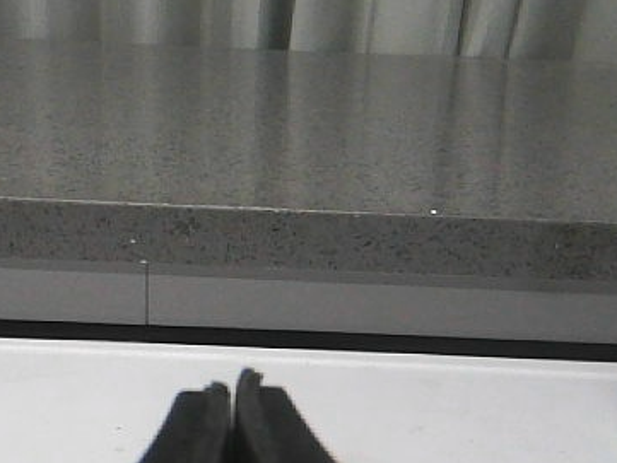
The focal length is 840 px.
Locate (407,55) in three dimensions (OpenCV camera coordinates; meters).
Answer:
(0.126, -0.226, 1.103)

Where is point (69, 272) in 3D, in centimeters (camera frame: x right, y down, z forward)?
(-15.2, 2.6, 52.2)

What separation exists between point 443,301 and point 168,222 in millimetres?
184

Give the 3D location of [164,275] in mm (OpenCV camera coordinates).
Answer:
(-91, 28, 527)

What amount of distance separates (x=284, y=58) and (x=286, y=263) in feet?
1.899

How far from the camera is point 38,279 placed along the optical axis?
0.524m

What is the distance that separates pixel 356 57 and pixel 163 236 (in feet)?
2.049

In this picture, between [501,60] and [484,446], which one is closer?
[484,446]

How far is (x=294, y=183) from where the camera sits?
1.818 feet

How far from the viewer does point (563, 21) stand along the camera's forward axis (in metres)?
1.151

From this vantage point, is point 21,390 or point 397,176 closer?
point 21,390

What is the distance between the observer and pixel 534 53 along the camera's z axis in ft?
3.713

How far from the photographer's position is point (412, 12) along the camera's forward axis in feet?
3.565

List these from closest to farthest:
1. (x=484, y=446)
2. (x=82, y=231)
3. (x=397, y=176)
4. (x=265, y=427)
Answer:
(x=265, y=427) → (x=484, y=446) → (x=82, y=231) → (x=397, y=176)

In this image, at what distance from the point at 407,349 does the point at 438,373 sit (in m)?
0.036

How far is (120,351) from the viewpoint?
0.523 metres

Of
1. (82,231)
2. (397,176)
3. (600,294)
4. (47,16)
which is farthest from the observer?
(47,16)

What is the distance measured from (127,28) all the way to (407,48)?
14.43 inches

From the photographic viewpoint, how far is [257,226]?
50.7 centimetres

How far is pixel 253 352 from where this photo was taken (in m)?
0.534

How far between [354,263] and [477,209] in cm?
8.2

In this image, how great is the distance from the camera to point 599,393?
520 mm
